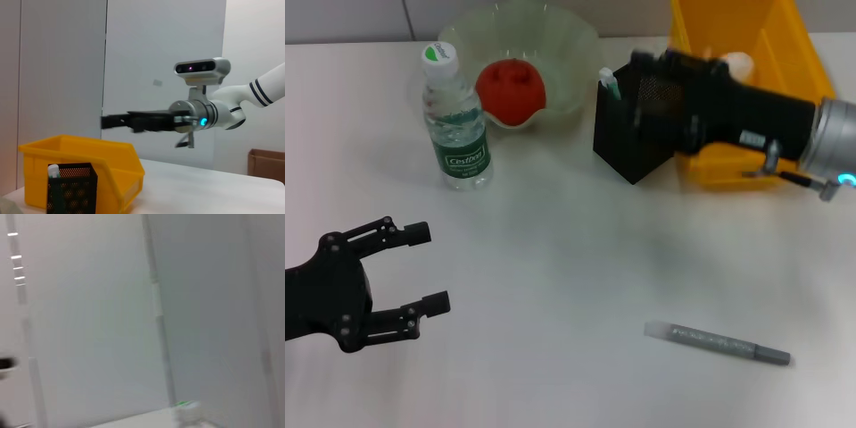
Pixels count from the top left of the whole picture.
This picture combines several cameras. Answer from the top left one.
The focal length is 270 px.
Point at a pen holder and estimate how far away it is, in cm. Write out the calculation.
Pixel: (71, 190)
Opposite edges: (47, 188), (96, 188)
Span in the image = 96 - 47 = 49 px
Real span: about 7.1 cm
Depth = focal length * real span / span in the image = 270 * 7.1 / 49 = 39.1 cm
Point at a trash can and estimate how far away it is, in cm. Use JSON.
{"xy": [111, 156], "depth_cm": 60.8}
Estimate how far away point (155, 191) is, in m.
0.657
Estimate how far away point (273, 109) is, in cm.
263.2
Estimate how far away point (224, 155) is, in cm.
275.5
